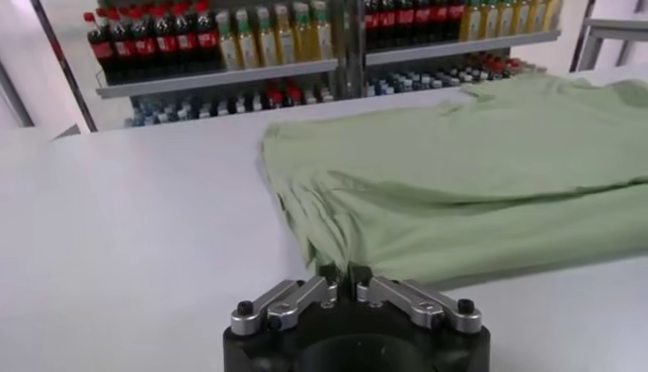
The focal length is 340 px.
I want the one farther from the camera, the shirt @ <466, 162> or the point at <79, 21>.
The more distant is the point at <79, 21>.
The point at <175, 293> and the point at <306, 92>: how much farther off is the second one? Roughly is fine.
By about 123cm.
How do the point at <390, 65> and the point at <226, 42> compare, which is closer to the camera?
Going with the point at <226, 42>.
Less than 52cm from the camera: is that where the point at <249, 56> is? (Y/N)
N
